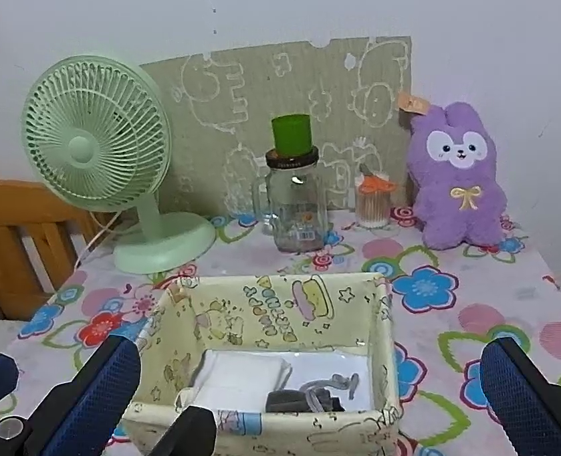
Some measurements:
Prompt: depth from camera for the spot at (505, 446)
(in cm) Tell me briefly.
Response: About 26.3 cm.

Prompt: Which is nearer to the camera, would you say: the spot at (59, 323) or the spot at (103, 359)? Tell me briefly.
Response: It's the spot at (103, 359).

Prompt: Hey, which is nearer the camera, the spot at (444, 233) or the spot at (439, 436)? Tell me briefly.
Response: The spot at (439, 436) sits closer.

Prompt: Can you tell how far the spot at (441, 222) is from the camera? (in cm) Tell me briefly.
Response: Depth: 52.5 cm.

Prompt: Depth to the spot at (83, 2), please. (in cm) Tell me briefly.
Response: The depth is 58.3 cm.

